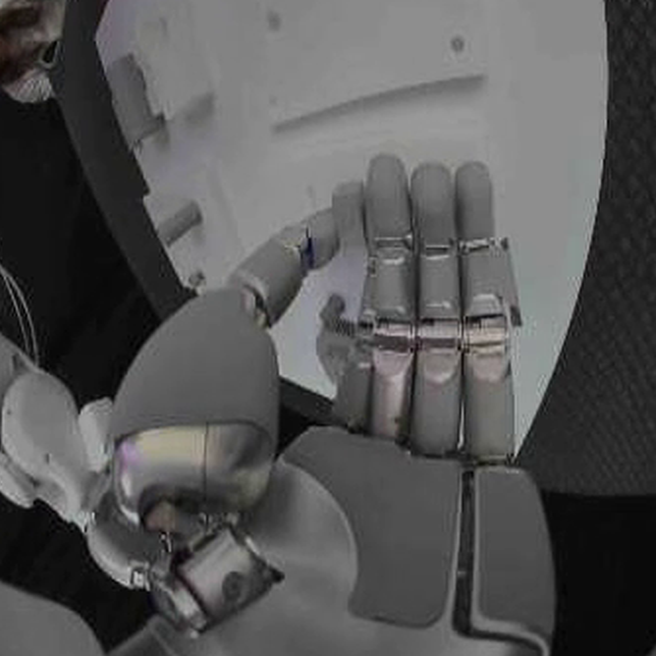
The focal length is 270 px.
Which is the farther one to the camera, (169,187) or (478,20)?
(169,187)

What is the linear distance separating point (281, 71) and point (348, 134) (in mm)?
42

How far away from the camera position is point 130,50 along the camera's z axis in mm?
132

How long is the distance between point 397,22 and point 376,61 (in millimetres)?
16

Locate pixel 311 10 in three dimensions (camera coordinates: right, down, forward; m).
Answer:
(-0.007, -0.106, 0.080)

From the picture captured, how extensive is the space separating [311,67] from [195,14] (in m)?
0.093

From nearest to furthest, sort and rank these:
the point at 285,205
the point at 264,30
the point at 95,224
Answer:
the point at 264,30 < the point at 285,205 < the point at 95,224

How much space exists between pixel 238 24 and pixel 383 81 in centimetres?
8.6

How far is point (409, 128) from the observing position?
101 millimetres

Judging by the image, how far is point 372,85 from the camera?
0.298 feet

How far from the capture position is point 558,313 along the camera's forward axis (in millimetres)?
113

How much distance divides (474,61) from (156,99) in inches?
8.29

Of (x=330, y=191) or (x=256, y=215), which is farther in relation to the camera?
(x=256, y=215)

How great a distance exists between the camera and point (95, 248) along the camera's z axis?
2.657 feet

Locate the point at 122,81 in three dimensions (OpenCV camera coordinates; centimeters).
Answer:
(-16.1, -14.6, 13.2)

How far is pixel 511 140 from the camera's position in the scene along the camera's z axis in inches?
3.23

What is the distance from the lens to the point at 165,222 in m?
0.177

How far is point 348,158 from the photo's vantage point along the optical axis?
119mm

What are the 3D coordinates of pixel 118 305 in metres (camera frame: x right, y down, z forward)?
(-0.903, -0.046, 0.952)

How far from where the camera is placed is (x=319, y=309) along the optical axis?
0.212 meters

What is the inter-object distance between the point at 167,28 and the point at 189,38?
0.059 ft

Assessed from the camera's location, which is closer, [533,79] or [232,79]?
[533,79]

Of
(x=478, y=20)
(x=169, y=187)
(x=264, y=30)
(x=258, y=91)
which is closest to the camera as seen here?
(x=478, y=20)
